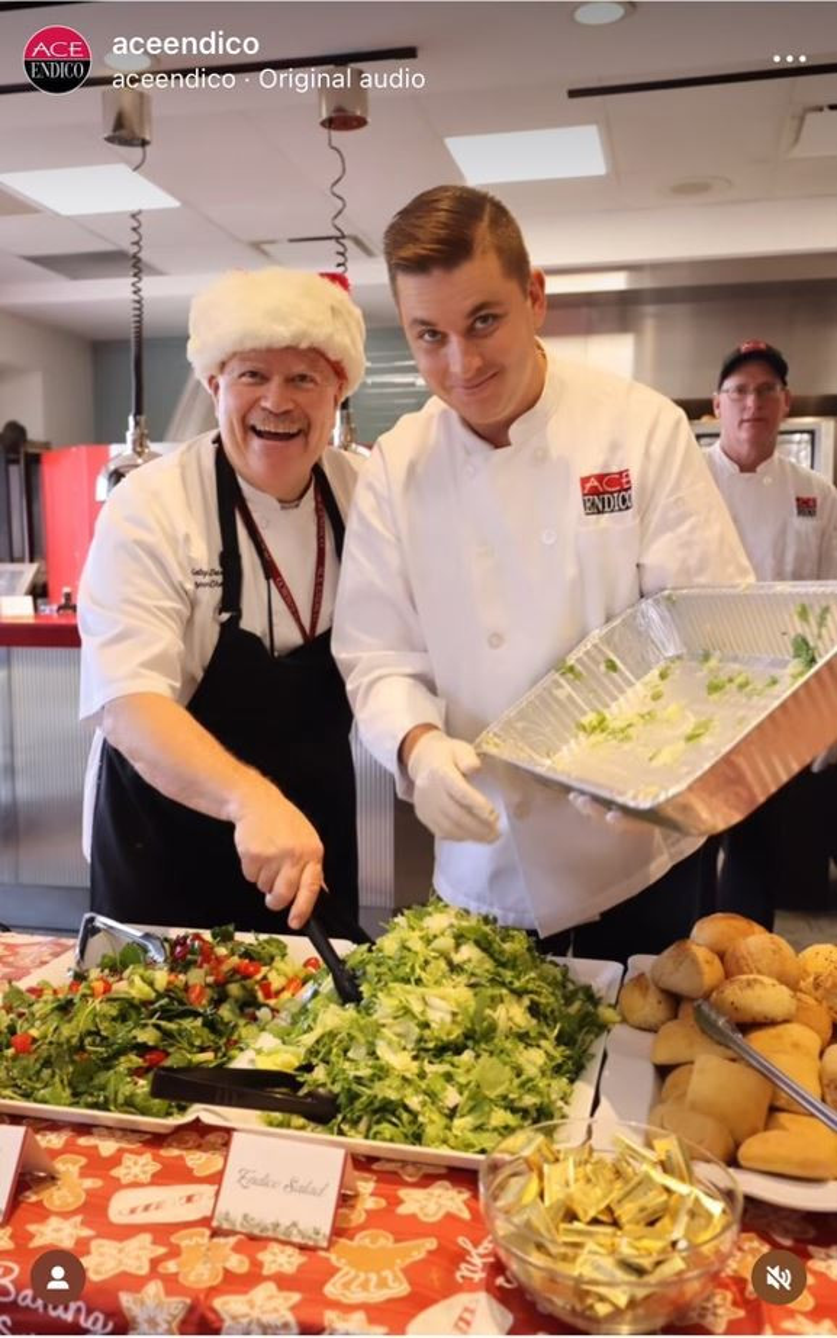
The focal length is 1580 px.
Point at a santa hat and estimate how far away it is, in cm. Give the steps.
Location: (276, 321)
Edge pixels: (189, 315), (363, 325)
Apparent size = √((363 − 189)² + (325 − 315)²) = 174 px
Actual size ≈ 25.2 cm
Distance = focal length × actual size / apparent size = 1580 × 25.2 / 174 = 228.8 cm
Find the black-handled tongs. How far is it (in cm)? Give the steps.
Location: (242, 1090)
Edge pixels: (151, 1077), (337, 1105)
Apparent size = √((337 − 151)² + (1105 − 1077)²) = 188 px
Actual size ≈ 19.4 cm
Distance = focal length × actual size / apparent size = 1580 × 19.4 / 188 = 163.0 cm
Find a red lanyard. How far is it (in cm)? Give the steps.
Location: (277, 573)
Edge pixels: (240, 489), (315, 634)
Apparent size = √((315 − 240)² + (634 − 489)²) = 163 px
Actual size ≈ 24.5 cm
Distance = focal length × actual size / apparent size = 1580 × 24.5 / 163 = 237.5 cm
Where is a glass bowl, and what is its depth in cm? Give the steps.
Location: (585, 1287)
Edge pixels: (480, 1186), (715, 1273)
Apparent size = √((715 − 480)² + (1273 − 1186)²) = 251 px
Actual size ≈ 21.6 cm
Distance = focal length × actual size / apparent size = 1580 × 21.6 / 251 = 136.0 cm
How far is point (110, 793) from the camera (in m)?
2.41
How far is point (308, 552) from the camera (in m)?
2.40
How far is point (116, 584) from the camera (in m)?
2.23
